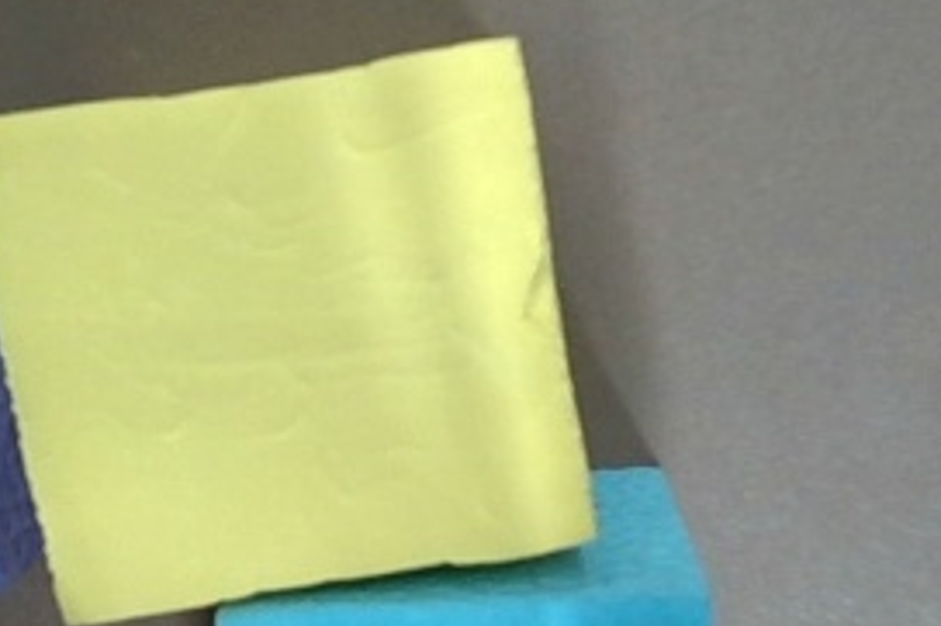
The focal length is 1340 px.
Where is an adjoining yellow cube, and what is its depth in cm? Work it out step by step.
Pixel: (281, 306)
Opposite edges: (9, 376), (556, 291)
Size in the image = √((556 - 9)² + (376 - 291)²) = 554 px
Actual size ≈ 6.1 cm
Distance = focal length × actual size / size in the image = 1340 × 6.1 / 554 = 14.8 cm
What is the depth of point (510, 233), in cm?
14.8
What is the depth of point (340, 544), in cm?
15.2
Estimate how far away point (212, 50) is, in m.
0.202
